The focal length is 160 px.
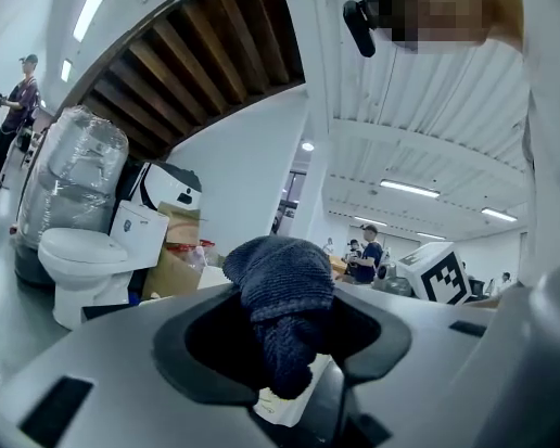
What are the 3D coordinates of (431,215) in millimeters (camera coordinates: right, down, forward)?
(4235, -124, 3626)

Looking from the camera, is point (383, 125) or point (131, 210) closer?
point (131, 210)

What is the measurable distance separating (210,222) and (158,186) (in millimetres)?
575

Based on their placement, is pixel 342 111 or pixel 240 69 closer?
pixel 240 69

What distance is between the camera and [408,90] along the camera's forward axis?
3.696ft

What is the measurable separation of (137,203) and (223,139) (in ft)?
3.770

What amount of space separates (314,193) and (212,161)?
1.370 m

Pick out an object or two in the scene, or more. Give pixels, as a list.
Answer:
- cloth [279,290]

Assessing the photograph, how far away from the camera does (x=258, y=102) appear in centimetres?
165.7

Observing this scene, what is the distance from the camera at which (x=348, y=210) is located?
4.709 meters

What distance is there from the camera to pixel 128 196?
1.052 m

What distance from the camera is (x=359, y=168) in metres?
3.060

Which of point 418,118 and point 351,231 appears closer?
point 418,118

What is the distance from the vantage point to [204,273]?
430 millimetres

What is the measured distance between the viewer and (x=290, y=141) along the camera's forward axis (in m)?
1.471

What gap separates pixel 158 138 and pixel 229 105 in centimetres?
99.8

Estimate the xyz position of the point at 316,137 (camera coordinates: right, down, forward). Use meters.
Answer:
(0.538, -1.268, 2.164)

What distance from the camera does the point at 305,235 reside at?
2.127 m
